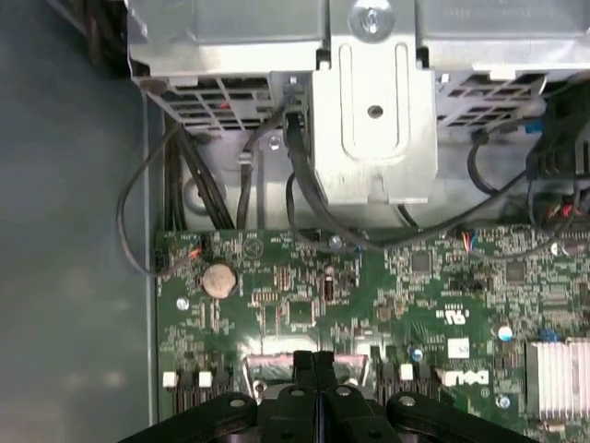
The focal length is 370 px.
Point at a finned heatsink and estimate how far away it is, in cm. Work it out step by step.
Pixel: (558, 366)
Edges: (558, 342), (558, 419)
Size in the image = 419 - 342 = 77 px
Actual size ≈ 4.6 cm
Depth = focal length × actual size / size in the image = 370 × 4.6 / 77 = 22.1 cm
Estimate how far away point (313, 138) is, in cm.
14.3
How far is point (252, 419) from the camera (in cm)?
10.1
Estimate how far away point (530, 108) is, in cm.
19.2
